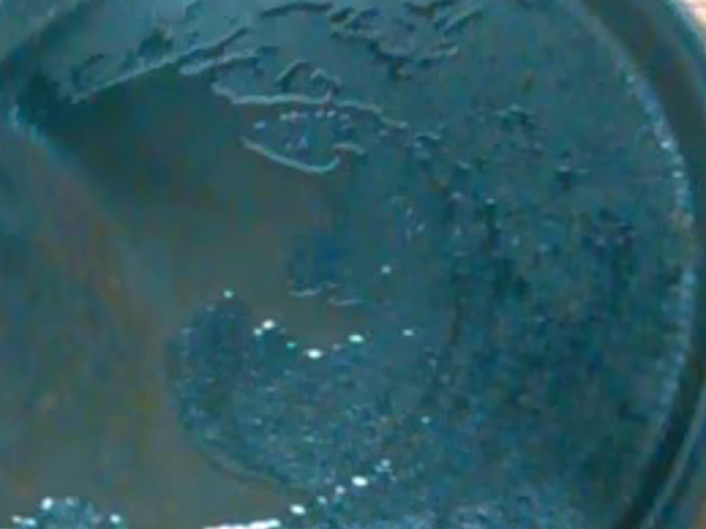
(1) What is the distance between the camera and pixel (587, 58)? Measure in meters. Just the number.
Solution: 0.303
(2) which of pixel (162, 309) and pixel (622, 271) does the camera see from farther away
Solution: pixel (162, 309)
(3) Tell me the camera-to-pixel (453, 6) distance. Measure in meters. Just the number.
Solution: 0.333
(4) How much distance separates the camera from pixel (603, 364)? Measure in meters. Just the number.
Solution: 0.251
